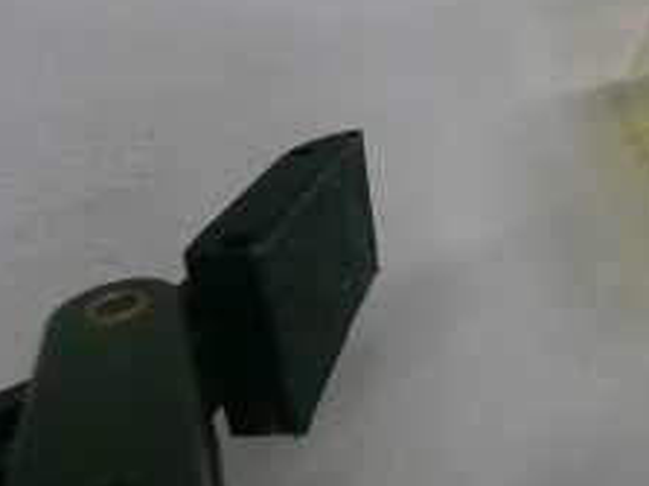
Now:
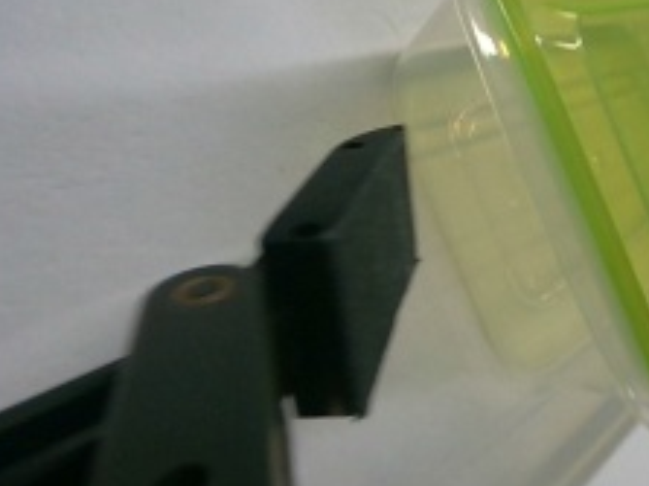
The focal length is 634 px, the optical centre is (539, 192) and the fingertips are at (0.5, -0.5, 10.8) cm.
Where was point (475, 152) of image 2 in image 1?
out of view
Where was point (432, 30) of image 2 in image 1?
[646, 53]
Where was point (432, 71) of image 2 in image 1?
out of view
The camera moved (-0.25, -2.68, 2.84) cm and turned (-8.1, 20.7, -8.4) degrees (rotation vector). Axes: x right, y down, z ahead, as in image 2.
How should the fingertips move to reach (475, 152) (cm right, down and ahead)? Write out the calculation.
Same point in image 1: out of view, so can't triangulate
Depth ~ 14.2 cm
Right of the camera = (x - centre x) * depth / focal length = (475 - 539) * 14.2 / 634 = -1.4 cm
Down from the camera = (y - centre y) * depth / focal length = (152 - 192) * 14.2 / 634 = -0.9 cm
Offset = (right, down, depth) - fingertips = (-1.4, -0.9, 14.2) - (0.5, -0.5, 10.8) = (-1.9, -0.4, 3.4) cm
Would closing now pinch that exact spot? no
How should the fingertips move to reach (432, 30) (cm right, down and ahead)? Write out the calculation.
Same point in image 1: (646, 53)
Lens distortion: small
Without the rotation = (646, 53) rotated by (8.1, -20.7, 8.4) degrees = (442, -44)
Disparity in y = -44 - 30 = -74 px
Pixels from centre = -44 - 192 = -236 px
Depth = (focal length * move down - pixels from centre * move ahead) / disparity = (634 * (-2.68) - (-236) * 2.84) / (-74) = (-1699.12 - (-670.24)) / (-74) = -1028.88 / (-74) = 13.9 cm
Right of the camera = (x - centre x) * depth / focal length = (432 - 539) * 13.9 / 634 = -2.3 cm
Down from the camera = (y - centre y) * depth / focal length = (30 - 192) * 13.9 / 634 = -3.6 cm
Offset = (right, down, depth) - fingertips = (-2.3, -3.6, 13.9) - (0.5, -0.5, 10.8) = (-2.8, -3.1, 3.1) cm
Would closing now pinch that exact spot? no
